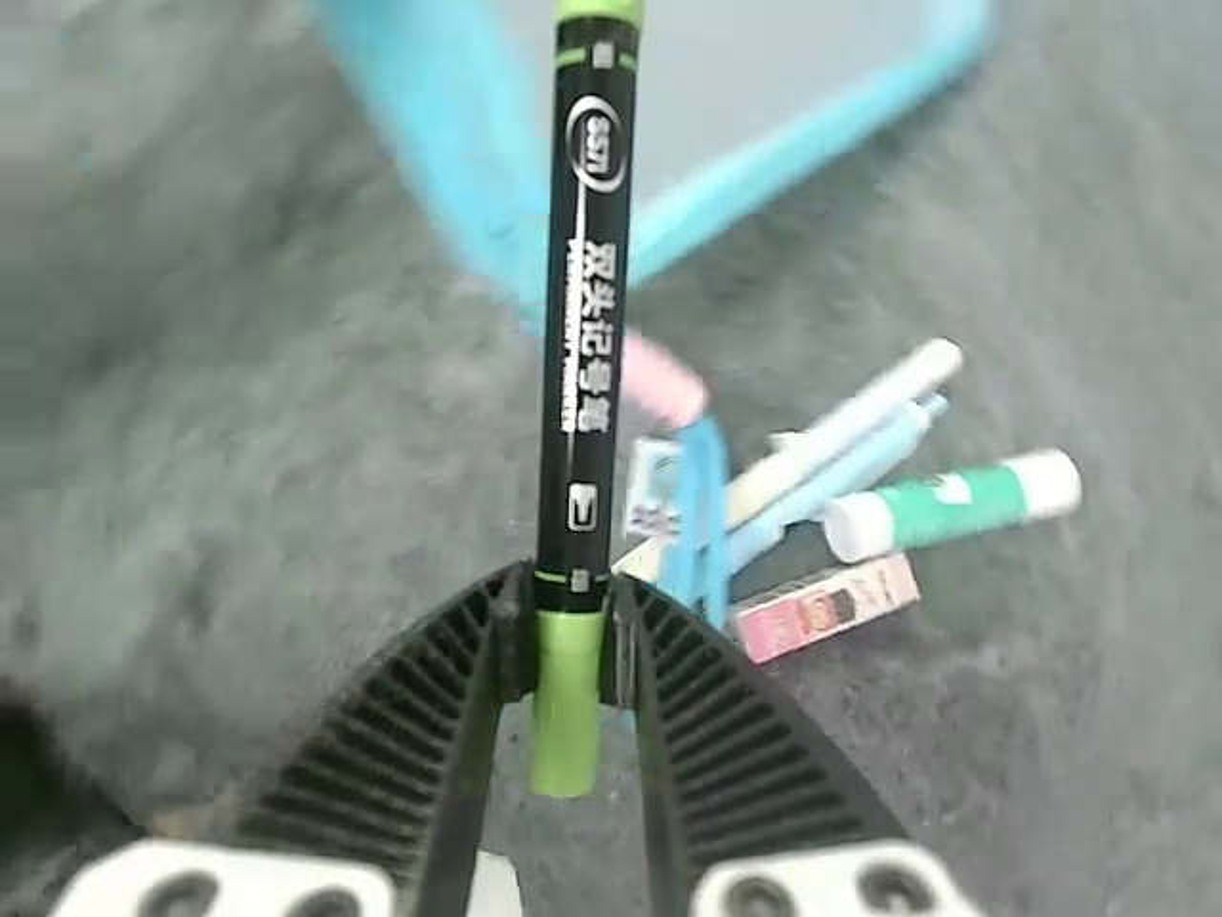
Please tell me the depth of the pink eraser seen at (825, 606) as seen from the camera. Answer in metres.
0.260m
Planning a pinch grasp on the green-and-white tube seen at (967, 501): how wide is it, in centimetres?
2.0cm
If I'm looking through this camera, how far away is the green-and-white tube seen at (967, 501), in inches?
10.4in
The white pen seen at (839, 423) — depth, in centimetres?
27.0cm
